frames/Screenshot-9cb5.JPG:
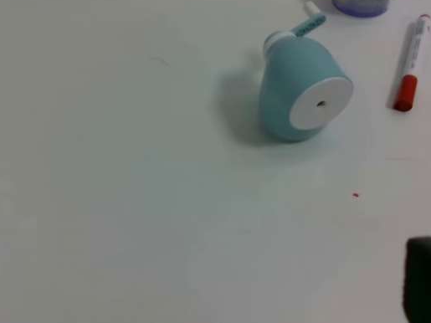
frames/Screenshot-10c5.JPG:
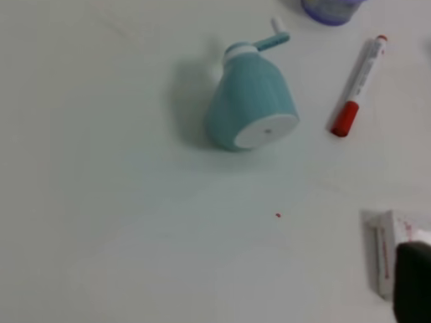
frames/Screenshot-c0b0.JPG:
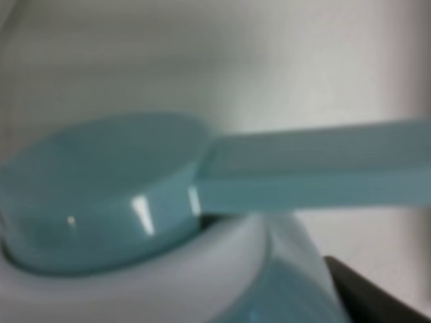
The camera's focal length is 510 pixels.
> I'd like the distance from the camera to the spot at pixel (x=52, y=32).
4.0 inches
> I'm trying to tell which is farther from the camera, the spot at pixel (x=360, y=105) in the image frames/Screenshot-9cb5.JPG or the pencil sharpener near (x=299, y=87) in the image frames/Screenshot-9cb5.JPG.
the spot at pixel (x=360, y=105) in the image frames/Screenshot-9cb5.JPG
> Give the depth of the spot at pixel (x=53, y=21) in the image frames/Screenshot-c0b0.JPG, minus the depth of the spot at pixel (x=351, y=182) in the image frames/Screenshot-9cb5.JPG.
-13.1 inches
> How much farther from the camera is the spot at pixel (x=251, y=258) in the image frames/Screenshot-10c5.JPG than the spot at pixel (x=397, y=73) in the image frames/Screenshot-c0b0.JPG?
12.0 inches
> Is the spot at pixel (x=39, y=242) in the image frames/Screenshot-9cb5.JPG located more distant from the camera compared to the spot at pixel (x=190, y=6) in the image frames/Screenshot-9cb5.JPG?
no
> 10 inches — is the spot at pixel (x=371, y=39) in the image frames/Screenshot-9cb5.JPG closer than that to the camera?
no
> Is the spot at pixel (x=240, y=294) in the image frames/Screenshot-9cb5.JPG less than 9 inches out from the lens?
no
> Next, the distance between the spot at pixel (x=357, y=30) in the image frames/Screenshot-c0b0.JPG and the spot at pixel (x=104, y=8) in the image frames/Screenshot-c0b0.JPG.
2.1 inches
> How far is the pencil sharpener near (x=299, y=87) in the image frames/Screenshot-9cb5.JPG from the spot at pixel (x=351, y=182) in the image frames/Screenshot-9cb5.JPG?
3.9 inches
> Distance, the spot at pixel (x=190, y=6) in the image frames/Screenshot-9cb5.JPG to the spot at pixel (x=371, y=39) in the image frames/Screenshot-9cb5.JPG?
8.2 inches
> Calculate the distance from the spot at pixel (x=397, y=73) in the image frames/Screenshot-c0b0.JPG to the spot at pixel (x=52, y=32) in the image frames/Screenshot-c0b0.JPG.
3.0 inches
